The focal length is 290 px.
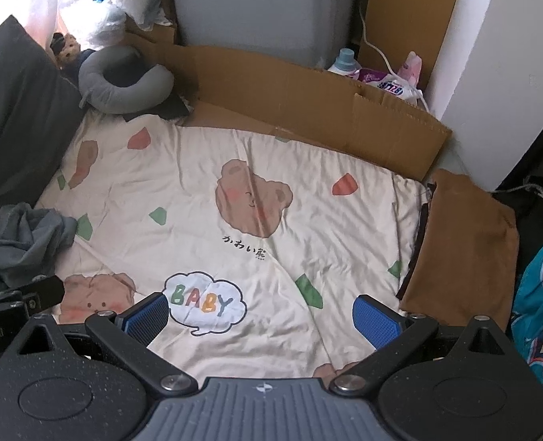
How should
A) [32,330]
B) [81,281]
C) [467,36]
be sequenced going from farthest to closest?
[81,281] → [467,36] → [32,330]

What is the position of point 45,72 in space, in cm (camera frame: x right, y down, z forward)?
(-63.2, -42.4, 57.7)

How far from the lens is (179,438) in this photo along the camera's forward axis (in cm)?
3.9

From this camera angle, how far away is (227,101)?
0.866 metres

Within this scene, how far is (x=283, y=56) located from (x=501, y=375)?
79.7 cm

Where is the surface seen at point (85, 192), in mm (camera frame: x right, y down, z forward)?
(-499, -78, 688)

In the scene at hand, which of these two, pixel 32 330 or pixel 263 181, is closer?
pixel 32 330

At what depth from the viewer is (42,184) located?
2.243ft

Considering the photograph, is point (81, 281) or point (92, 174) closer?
point (81, 281)

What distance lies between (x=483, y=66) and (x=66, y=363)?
2.221 feet

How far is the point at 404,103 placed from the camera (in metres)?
0.588

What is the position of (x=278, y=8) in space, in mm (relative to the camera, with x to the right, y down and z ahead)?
(19, -510, 584)

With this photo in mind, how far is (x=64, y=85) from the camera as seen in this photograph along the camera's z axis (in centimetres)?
64.8

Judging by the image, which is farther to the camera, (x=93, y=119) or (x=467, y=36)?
(x=93, y=119)

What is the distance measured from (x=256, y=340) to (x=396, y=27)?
90.4 centimetres

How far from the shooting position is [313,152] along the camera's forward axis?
0.767 meters

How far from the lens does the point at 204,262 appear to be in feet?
2.011

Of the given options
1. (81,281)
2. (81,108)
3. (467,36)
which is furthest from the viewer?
(81,108)

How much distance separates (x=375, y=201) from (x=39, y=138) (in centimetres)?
92.0

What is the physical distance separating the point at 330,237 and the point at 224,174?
0.299 metres

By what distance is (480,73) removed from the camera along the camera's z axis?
16.82 inches

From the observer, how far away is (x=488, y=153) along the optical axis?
553mm

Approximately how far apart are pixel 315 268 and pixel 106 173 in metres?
0.593
